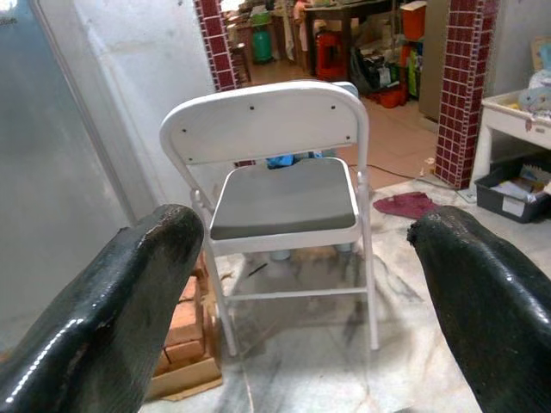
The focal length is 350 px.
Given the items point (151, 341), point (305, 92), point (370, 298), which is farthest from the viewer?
point (370, 298)

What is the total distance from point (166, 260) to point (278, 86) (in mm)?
586

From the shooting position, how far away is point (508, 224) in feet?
4.323

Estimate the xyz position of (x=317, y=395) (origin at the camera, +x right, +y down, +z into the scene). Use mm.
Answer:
(105, 490, 879)

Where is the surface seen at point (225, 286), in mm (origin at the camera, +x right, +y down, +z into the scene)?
(-182, 308, 1263)

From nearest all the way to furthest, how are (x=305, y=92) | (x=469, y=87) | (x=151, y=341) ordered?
1. (x=151, y=341)
2. (x=305, y=92)
3. (x=469, y=87)

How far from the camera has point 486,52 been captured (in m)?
1.263

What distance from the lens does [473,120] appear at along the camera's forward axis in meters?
1.394

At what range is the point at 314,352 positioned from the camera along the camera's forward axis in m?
0.978

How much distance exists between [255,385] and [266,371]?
0.048 m

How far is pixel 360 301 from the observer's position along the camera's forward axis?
1.106m

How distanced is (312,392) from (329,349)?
0.128 meters

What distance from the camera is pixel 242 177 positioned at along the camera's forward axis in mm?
1074

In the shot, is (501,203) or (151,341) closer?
(151,341)

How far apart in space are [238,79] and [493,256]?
3.739 feet

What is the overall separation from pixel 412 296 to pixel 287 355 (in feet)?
1.420

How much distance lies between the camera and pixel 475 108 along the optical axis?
4.492ft

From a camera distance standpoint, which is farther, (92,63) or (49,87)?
(92,63)

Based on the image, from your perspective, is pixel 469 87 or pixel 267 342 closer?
pixel 267 342

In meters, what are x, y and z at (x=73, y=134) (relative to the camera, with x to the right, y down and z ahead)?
(-0.405, -0.134, 0.701)

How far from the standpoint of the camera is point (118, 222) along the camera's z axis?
0.812 m

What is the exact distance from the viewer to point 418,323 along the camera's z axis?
1.003 m

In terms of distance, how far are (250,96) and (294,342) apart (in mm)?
720
